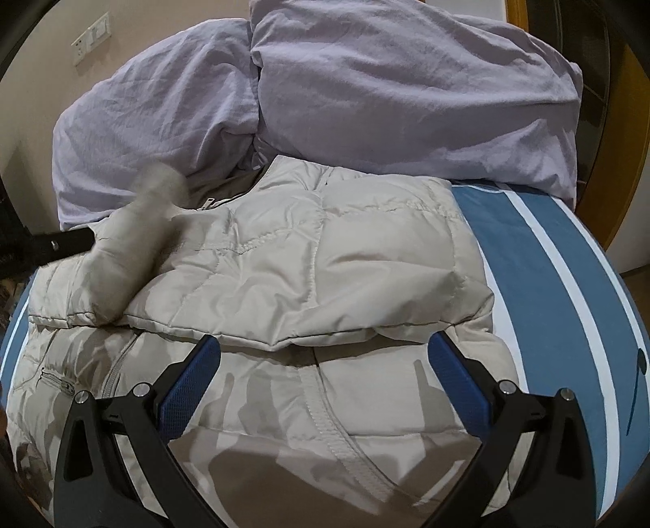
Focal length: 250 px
Input: How far does the camera sit from the point at (370,140) in inches? A rough figure will do.
Output: approx. 12in
Input: Is it more than 1in from the camera to the point at (190,385)?
Output: yes
Input: Based on this photo, what's the distance between the point at (321,273) and the point at (216,305) in inches? A rough figure will do.
Output: approx. 3in
Input: Length of the straight line joining the point at (314,282) and the point at (190,385) in inches? A rough figure will do.
Output: approx. 3in
Input: Give me the depth of the point at (359,221). In inches, please. A rough figure will do.
Output: approx. 6in
Input: What distance separates the point at (321,273) from the camera in inches? A rough figure will do.
Output: approx. 6in
Input: In this picture, how far from the camera is the point at (381,327) in inches? A rough figure will do.
Output: approx. 5in
